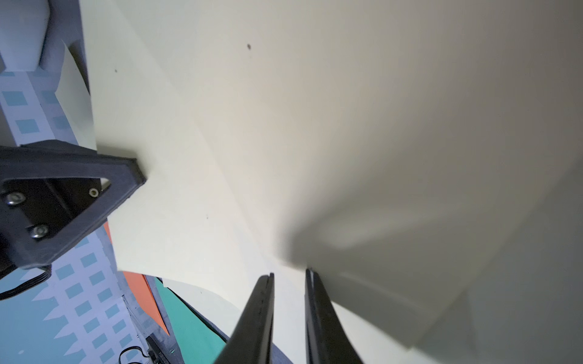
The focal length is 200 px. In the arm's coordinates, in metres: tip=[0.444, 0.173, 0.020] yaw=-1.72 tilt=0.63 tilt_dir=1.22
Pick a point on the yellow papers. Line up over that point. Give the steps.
Yellow papers: pixel (284, 126)
Spot straight below the gripper: (299, 277)
Error right in the picture ≈ -0.005 m
Error up in the picture ≈ 0.070 m
Picture right, in the arm's axes = (cos(yaw), sin(yaw)) = (cos(-1.72), sin(-1.72)) = (-0.149, -0.989)
Picture up, in the arm's axes = (-sin(yaw), cos(yaw)) = (0.989, -0.149)
Move = error right × picture right + error up × picture up = -0.005 × (-0.149, -0.989) + 0.070 × (0.989, -0.149) = (0.070, -0.005) m
Goal = tip + move = (0.444, 0.173) + (0.070, -0.005) = (0.514, 0.168) m
Distance to move = √(0.070² + (-0.005)²) = 0.070 m
Lined up before moving (within 0.02 m)? 0.070 ≥ 0.02, so no
